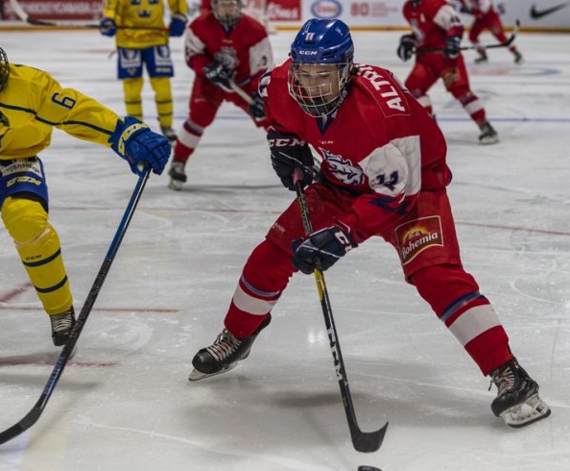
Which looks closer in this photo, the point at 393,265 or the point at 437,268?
the point at 437,268

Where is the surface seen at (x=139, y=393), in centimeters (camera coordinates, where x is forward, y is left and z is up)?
(505, 37, -40)

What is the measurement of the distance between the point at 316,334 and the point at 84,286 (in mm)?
1340

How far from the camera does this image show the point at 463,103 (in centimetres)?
1274

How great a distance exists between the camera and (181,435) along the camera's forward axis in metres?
4.56

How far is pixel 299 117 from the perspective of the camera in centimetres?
498

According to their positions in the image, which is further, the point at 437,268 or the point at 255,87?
the point at 255,87

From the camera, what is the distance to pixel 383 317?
6.21m

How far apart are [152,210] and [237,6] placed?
129cm

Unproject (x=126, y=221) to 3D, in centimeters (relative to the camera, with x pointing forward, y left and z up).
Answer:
(531, 43, 4)

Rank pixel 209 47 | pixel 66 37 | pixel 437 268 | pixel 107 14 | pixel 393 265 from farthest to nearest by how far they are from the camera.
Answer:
1. pixel 66 37
2. pixel 107 14
3. pixel 209 47
4. pixel 393 265
5. pixel 437 268

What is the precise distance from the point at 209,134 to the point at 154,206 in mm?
4169

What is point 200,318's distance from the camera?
20.5 feet

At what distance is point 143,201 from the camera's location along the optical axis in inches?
376

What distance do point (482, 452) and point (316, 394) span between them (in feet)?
2.50

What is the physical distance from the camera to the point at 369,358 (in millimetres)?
5557

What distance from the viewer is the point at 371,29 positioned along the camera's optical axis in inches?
1248

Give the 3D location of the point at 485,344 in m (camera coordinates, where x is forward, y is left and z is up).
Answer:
(4.60, -0.47, -0.25)

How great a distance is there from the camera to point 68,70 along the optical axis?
20102 mm

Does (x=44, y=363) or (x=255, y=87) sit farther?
(x=255, y=87)

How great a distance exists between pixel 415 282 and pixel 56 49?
20762mm

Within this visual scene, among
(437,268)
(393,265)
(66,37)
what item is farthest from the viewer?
(66,37)

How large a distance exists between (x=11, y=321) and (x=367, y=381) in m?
1.44
